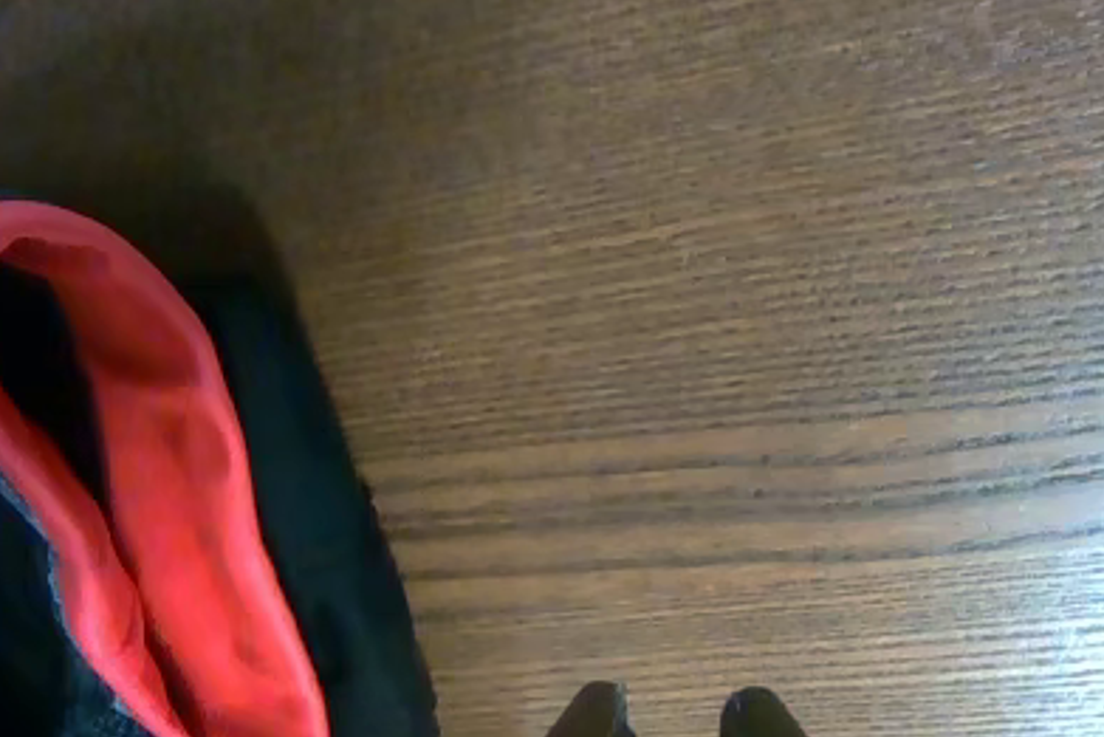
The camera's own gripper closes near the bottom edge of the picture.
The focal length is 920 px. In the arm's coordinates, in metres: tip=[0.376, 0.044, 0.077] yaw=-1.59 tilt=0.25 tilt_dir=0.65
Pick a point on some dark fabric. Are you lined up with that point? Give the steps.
Dark fabric: pixel (320, 529)
Going straight down, the gripper lands at: (744, 472)
Offset right in the image: about -0.085 m
Offset up in the image: about -0.014 m
Image right, in the arm's axes = (cos(yaw), sin(yaw)) = (cos(-1.59), sin(-1.59)) = (-0.019, -1.000)
Image up, in the arm's axes = (-sin(yaw), cos(yaw)) = (1.000, -0.019)
Move = offset right * image right + offset up * image up = -0.085 * (-0.019, -1.000) + (-0.014) * (1.000, -0.019) = (-0.012, 0.085) m
Target = tip + move = (0.376, 0.044) + (-0.012, 0.085) = (0.364, 0.129) m
Length of the move = sqrt((-0.012)^2 + 0.085^2) = 0.086 m
Lined up (within 0.02 m)? 0.086 >= 0.02, so no
